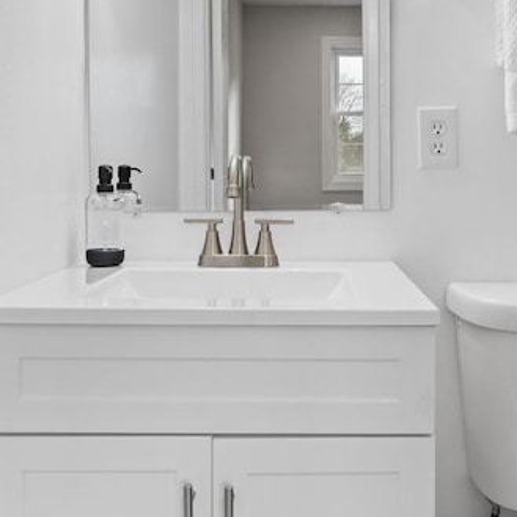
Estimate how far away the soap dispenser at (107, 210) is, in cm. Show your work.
Edges: (104, 164), (103, 270)
Real size ≈ 20.5 cm
Size in pixels = √((104 − 103)² + (270 − 164)²) = 106 px
Focal length ≈ 830 px
Depth = focal length × real size / size in pixels = 830 × 20.5 / 106 = 160.5 cm
